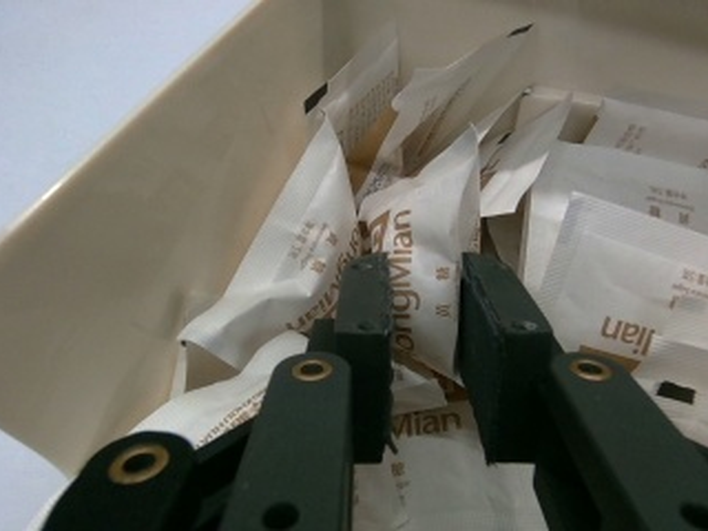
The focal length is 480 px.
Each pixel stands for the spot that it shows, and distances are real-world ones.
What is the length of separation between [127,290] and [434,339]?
0.182 ft

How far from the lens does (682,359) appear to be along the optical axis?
0.09 m

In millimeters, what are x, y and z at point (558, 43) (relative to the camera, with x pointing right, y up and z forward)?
(53, 58, 121)

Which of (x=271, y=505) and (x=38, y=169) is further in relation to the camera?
(x=38, y=169)

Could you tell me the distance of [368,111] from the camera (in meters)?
0.13

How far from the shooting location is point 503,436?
0.243 ft

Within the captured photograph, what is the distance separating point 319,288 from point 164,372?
36 mm

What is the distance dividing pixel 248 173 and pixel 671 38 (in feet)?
0.34

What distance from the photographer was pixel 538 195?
111 millimetres

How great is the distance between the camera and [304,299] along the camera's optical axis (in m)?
0.11

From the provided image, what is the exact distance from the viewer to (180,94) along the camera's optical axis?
84 millimetres

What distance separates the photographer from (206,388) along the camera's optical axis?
0.09 m

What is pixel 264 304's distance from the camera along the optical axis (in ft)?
0.34

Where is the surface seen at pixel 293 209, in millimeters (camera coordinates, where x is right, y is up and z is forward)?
(-14, 13, 112)

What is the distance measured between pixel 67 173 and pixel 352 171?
0.243 ft

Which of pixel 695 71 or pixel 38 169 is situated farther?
pixel 38 169

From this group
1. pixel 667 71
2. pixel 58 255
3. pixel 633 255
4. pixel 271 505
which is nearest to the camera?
pixel 271 505
